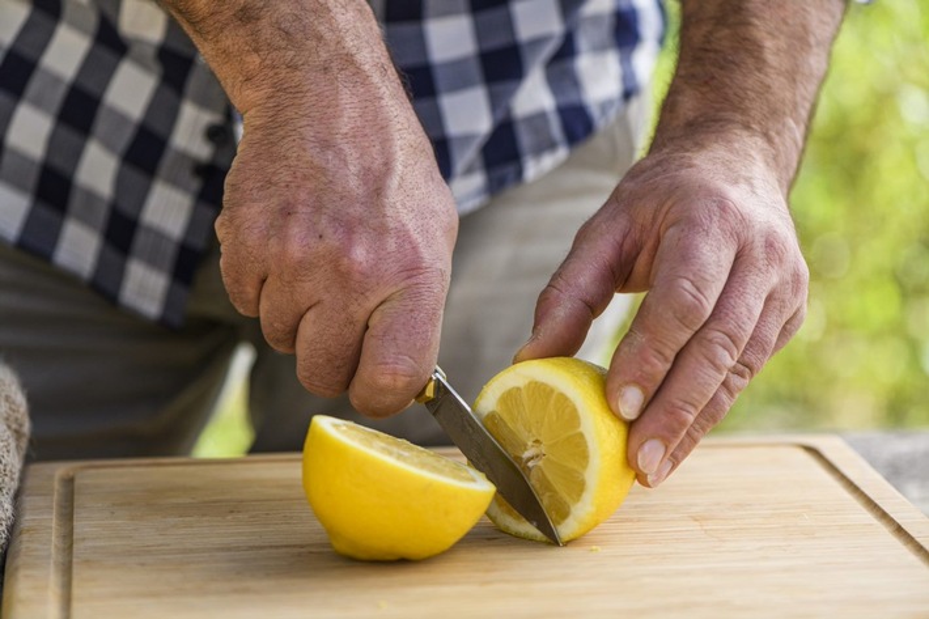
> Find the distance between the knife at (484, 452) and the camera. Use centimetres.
68.8
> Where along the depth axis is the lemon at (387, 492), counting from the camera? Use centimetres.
64.0
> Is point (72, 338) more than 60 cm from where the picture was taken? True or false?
true
